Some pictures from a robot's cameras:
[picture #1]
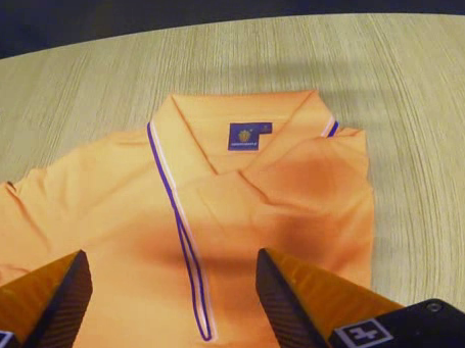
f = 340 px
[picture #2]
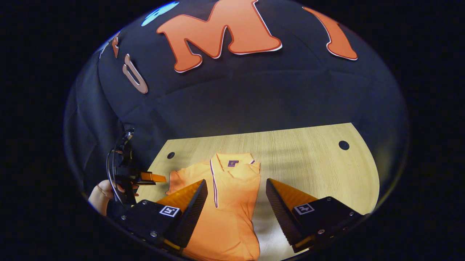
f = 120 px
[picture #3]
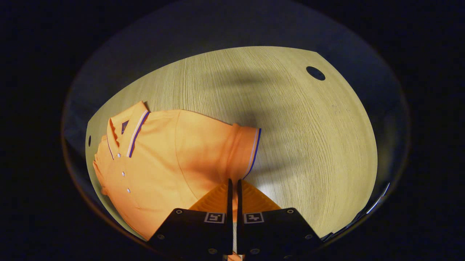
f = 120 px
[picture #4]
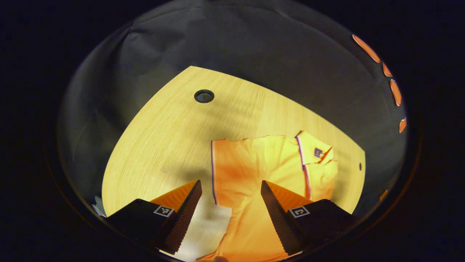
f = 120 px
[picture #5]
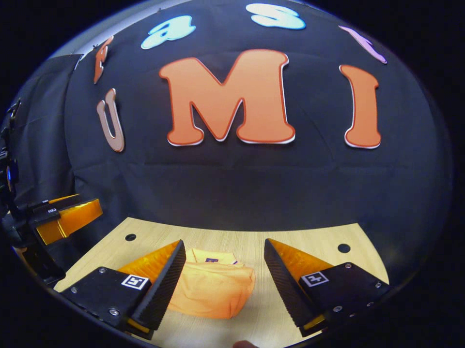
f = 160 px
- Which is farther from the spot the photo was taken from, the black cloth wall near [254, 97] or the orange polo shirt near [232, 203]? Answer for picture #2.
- The black cloth wall.
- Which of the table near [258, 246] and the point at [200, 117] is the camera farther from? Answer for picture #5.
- The table near [258, 246].
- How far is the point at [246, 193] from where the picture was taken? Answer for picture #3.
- Approximately 102 mm.
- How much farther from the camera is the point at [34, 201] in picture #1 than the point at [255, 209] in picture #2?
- 44 mm.
